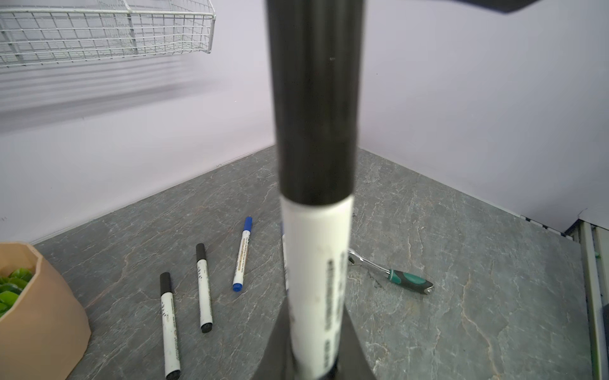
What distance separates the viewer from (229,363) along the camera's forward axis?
253mm

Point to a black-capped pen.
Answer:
(316, 263)

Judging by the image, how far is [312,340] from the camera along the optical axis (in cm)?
5.3

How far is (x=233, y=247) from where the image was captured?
0.38 m

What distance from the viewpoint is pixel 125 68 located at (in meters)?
0.40

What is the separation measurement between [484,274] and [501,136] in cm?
32.3

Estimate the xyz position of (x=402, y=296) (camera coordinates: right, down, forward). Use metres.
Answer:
(0.140, 0.154, 0.321)

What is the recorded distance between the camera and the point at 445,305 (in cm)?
31.4

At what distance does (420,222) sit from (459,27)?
0.42 metres

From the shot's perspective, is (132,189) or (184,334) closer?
(184,334)

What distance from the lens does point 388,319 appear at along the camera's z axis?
29.7 cm

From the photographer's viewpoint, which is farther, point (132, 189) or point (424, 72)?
point (424, 72)

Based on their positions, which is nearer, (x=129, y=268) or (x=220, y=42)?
(x=129, y=268)

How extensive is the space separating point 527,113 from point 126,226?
2.764 feet

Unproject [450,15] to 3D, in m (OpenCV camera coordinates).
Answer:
(0.316, -0.359, 0.477)

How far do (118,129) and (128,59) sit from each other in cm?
12.3

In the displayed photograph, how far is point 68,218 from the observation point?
0.41 m

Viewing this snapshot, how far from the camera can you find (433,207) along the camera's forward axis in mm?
478
